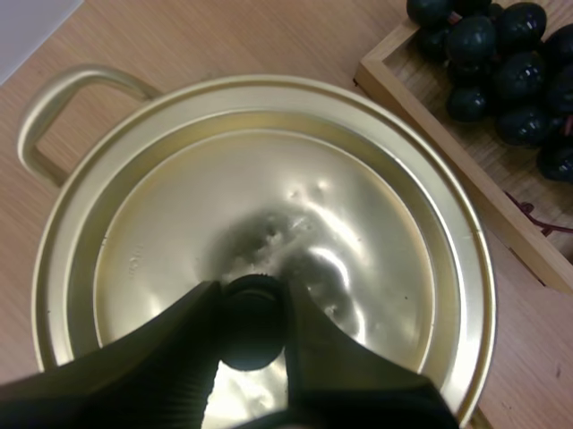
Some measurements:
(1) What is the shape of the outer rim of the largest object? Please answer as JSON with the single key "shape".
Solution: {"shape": "round"}
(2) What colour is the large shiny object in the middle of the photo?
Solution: Pale gold
(3) Find the real distance, not the image one, between the dark knob located at x=252, y=330 and the gold lid located at x=304, y=201. In inches, please. Answer in a sentence.
Solution: Measured in 3D, the distance from the dark knob located at x=252, y=330 to the gold lid located at x=304, y=201 is 2.3 inches.
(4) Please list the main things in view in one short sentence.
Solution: A lidded metal pot with a handle, a bunch of grapes and a wooden tray are in view on a wood-grain surface.
